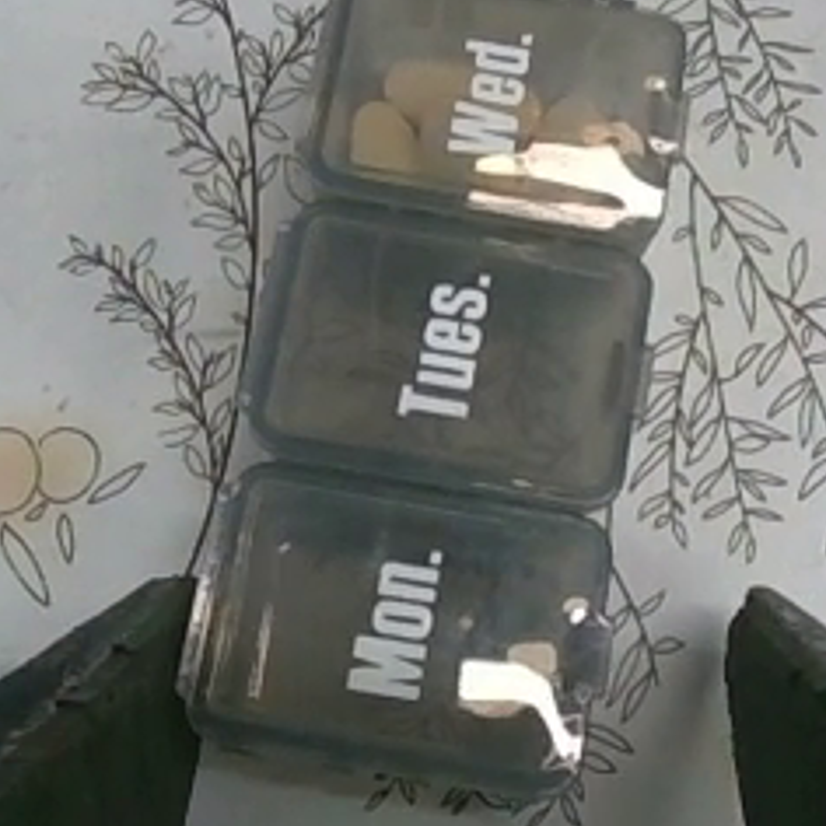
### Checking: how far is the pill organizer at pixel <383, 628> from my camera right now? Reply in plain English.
From the lens, the pill organizer at pixel <383, 628> is about 13.2 centimetres away.

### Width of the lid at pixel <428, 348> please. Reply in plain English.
The lid at pixel <428, 348> has a width of 2.7 centimetres.

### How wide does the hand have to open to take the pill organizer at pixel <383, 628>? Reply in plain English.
The breadth of the pill organizer at pixel <383, 628> is about 2.7 centimetres.

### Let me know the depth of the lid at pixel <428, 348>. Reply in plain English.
The estimated depth of the lid at pixel <428, 348> from the camera is 13.9 centimetres.

